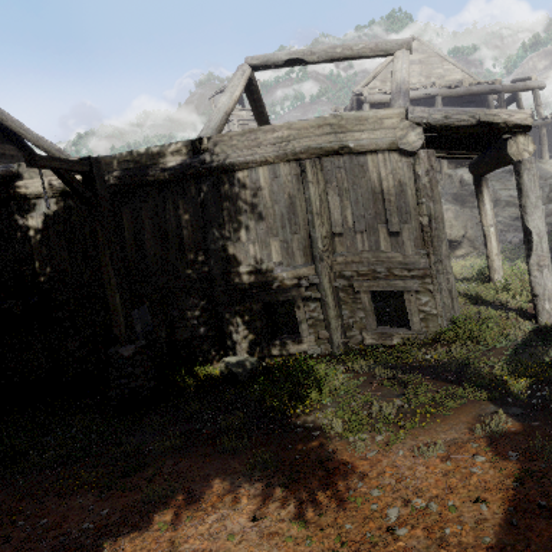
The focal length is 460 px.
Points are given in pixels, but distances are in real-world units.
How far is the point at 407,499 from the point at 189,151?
878cm

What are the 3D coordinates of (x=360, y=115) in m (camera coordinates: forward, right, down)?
(9.77, 1.80, -3.30)

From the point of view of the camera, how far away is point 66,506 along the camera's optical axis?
5843mm

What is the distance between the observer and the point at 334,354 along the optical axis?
33.2 ft

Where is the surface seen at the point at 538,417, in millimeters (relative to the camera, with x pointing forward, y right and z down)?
(5314, 3299, 1774)

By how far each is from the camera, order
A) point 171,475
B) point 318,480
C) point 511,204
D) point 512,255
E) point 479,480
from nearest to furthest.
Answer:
point 479,480 < point 318,480 < point 171,475 < point 512,255 < point 511,204

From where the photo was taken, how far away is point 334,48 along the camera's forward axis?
555 inches

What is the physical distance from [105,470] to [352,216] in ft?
21.8

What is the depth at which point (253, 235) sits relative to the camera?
34.5 feet

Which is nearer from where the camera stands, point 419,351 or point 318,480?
point 318,480

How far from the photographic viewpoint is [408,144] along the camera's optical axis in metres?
9.40

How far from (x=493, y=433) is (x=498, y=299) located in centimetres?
765

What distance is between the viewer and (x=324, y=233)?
10028 mm

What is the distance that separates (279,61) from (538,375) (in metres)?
12.1

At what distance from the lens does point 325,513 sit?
4420mm

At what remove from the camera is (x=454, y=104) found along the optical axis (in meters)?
30.5

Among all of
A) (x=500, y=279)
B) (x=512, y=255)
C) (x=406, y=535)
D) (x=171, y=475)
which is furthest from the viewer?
(x=512, y=255)

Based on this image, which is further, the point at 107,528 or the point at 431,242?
the point at 431,242

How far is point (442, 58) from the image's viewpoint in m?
30.4

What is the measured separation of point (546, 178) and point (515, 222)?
349cm

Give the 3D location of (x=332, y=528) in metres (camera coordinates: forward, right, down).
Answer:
(4.17, 0.55, 2.42)

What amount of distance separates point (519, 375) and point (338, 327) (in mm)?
4244
